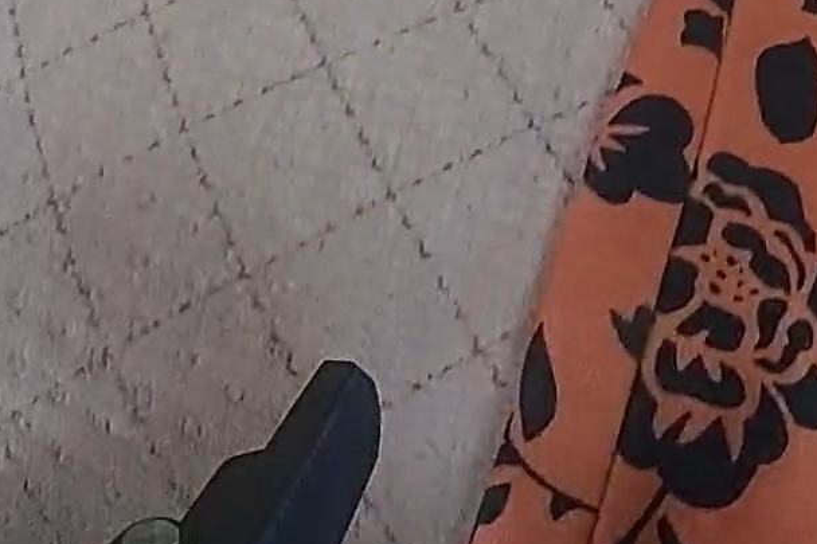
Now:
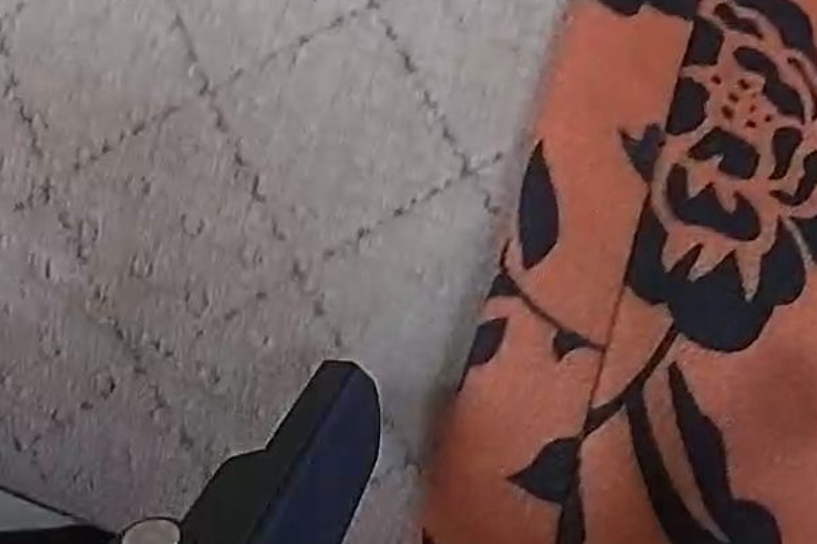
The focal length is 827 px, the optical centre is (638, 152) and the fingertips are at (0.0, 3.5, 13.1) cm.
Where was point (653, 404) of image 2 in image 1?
out of view
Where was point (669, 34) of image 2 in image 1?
[660, 217]
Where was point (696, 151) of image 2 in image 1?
[685, 326]
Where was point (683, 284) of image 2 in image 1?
[672, 448]
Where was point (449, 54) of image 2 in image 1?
[460, 241]
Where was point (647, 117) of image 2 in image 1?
[637, 298]
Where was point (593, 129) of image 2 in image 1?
[587, 312]
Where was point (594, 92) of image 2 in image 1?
[589, 277]
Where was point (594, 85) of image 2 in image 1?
[589, 271]
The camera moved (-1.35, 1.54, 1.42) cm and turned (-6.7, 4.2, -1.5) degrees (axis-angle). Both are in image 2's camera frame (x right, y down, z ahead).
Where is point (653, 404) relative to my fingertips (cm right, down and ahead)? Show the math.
In image 1: out of view, so can't triangulate
Estimated depth ≈ 13.0 cm
Right of the camera = (x − centre x) × depth / focal length = (653 − 638) × 13.0 / 827 = 0.2 cm
Down from the camera = (y − centre y) × depth / focal length = (404 − 152) × 13.0 / 827 = 4.0 cm
From the fingertips = (right, down, depth) − fingertips = (0.2, 4.0, 13.0) − (0.0, 3.5, 13.1) = (0.2, 0.5, -0.1) cm
If I closed now, would that point be between the fingertips? yes
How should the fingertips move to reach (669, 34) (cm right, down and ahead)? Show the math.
In image 1: (660, 217)
Lens distortion: small
Without the rotation = (660, 217) rotated by (6.7, -4.2, 1.5) degrees = (599, 120)
Parallax in y = 120 − 34 = 86 px
Pixels from centre = 120 − 152 = -32 px
Depth = (focal length × move down − pixels from centre × move ahead) / parallax = (827 × 1.54 − (-32) × 1.42) / 86 = (1273.58 − (-45.44)) / 86 = 1319.02 / 86 = 15.3 cm
Right of the camera = (x − centre x) × depth / focal length = (669 − 638) × 15.3 / 827 = 0.6 cm
Down from the camera = (y − centre y) × depth / focal length = (34 − 152) × 15.3 / 827 = -2.2 cm
From the fingertips = (right, down, depth) − fingertips = (0.6, -2.2, 15.3) − (0.0, 3.5, 13.1) = (0.6, -5.7, 2.2) cm
If I closed now, would that point be between the fingertips? no
